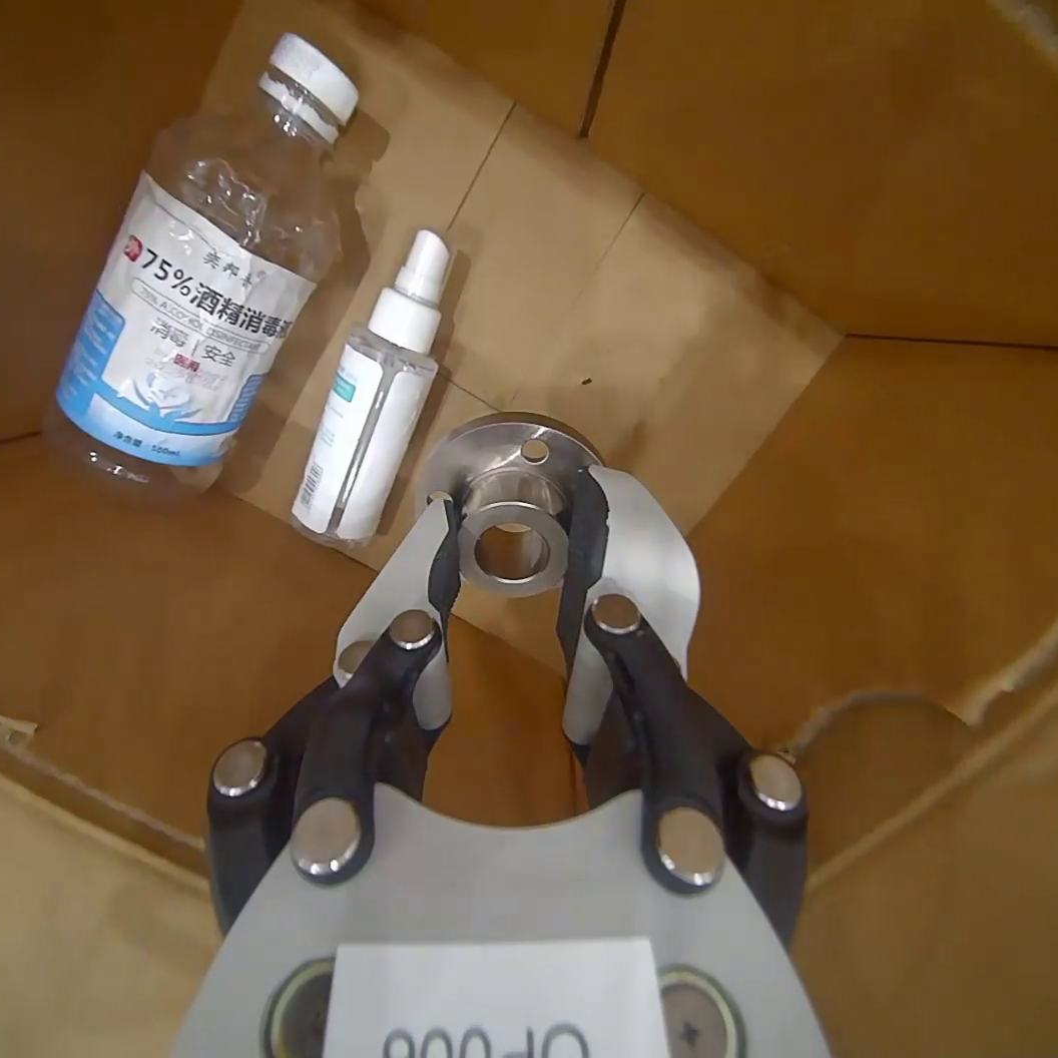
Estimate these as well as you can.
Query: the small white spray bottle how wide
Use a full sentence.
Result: To grasp the small white spray bottle, the gripper must open about 37 mm.
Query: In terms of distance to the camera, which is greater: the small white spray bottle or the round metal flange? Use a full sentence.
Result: Depth comparison of the small white spray bottle and the round metal flange: the farther is the small white spray bottle.
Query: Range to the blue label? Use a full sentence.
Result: From where the picture was taken, the blue label is about 162 mm away.
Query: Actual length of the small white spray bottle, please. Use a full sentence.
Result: The maximum extent of the small white spray bottle is roughly 137 mm.
